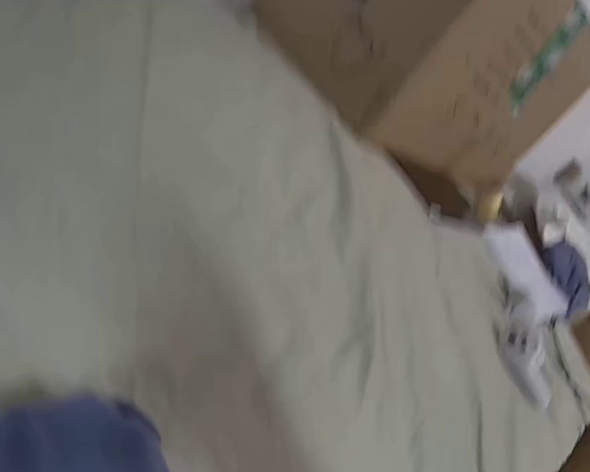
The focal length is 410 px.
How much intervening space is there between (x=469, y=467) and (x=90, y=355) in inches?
14.51

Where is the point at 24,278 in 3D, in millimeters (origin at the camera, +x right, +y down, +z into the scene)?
(-178, 23, 229)

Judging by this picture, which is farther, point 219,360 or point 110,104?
point 110,104

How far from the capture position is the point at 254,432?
0.25m

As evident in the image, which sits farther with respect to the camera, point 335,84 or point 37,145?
point 335,84

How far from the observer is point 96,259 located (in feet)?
0.89

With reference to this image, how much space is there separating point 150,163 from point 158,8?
509 millimetres

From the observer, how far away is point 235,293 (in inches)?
12.78

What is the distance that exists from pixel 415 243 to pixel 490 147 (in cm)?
47.6

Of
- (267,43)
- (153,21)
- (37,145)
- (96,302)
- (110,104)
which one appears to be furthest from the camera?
(267,43)

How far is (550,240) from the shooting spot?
888 millimetres

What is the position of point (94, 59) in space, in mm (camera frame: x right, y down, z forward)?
(-243, -237, 454)

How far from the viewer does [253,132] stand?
521mm

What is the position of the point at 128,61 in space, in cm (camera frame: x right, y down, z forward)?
(-21.0, -24.1, 48.8)

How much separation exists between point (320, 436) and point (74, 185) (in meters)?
0.28

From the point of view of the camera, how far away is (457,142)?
32.54 inches

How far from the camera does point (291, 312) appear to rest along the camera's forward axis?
13.60 inches

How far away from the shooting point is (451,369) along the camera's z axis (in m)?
0.43

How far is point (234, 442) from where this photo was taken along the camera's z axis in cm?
23.8

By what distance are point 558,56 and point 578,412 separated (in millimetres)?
689

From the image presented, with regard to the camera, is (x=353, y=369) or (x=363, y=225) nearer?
(x=353, y=369)

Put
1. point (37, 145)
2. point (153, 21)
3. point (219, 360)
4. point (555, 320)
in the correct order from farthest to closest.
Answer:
point (555, 320) → point (153, 21) → point (37, 145) → point (219, 360)

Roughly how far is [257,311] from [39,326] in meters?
0.17
